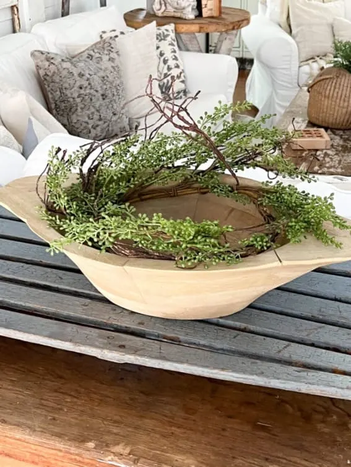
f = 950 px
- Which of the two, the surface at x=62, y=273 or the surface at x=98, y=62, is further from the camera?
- Comparing the surface at x=62, y=273 with the surface at x=98, y=62, the object at greater depth is the surface at x=98, y=62.
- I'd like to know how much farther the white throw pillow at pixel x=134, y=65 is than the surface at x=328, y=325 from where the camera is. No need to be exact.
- The depth of the white throw pillow at pixel x=134, y=65 exceeds that of the surface at x=328, y=325 by 2.1 metres.
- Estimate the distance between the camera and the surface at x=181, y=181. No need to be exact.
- The surface at x=181, y=181 appears at a camera distance of 2.7 metres.
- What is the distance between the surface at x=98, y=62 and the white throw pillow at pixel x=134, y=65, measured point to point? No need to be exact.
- The estimated distance from the white throw pillow at pixel x=134, y=65 to the surface at x=98, y=62 is 0.3 metres.
